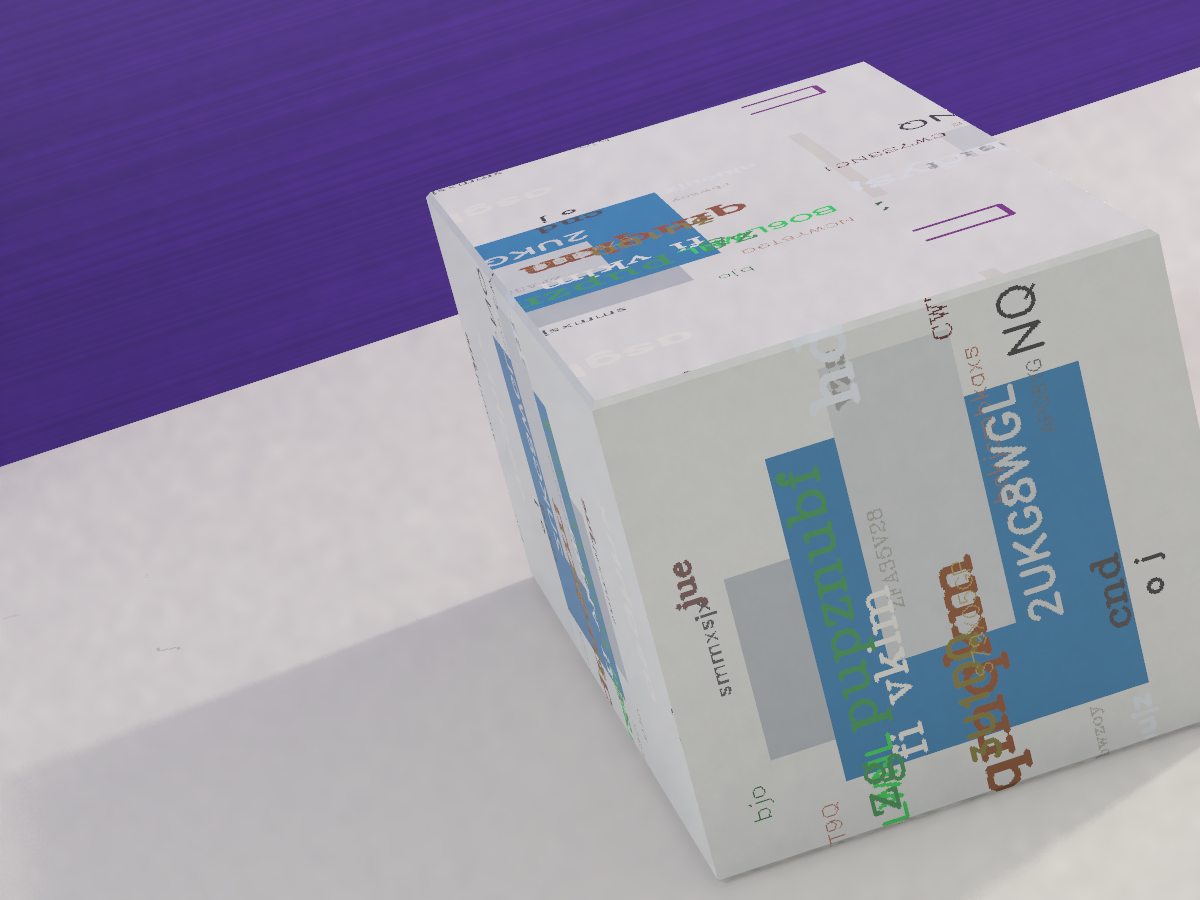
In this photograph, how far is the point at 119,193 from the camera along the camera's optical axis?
2.633 feet

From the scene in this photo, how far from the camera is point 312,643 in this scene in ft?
1.749

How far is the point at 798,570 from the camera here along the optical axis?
16.11 inches

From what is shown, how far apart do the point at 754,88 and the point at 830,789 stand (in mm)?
444

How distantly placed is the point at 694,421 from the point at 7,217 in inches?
16.74

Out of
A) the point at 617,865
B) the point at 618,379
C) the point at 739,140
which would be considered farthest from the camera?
the point at 739,140

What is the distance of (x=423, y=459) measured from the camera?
1.987ft

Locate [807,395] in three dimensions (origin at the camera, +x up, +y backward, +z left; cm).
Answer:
(0.6, -40.3, -2.5)

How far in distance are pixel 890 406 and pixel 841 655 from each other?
0.103ft

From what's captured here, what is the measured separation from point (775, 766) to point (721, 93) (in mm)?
443

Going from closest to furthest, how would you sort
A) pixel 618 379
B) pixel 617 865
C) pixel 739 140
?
pixel 618 379
pixel 617 865
pixel 739 140

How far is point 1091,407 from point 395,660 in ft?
0.473

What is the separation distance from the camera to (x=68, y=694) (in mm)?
539

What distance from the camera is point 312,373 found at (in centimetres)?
67.5

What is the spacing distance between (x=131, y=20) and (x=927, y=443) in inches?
16.71

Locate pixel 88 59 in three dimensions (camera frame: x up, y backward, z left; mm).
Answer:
(91, -793, 119)

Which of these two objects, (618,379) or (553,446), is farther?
(553,446)

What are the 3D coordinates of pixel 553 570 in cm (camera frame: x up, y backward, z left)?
(-1.8, -50.0, 0.7)

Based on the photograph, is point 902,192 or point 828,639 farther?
point 902,192

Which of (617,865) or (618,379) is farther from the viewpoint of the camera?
(617,865)

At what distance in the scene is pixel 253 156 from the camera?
0.810 m

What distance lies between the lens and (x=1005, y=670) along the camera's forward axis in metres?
0.418

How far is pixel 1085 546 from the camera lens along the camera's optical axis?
0.416 meters
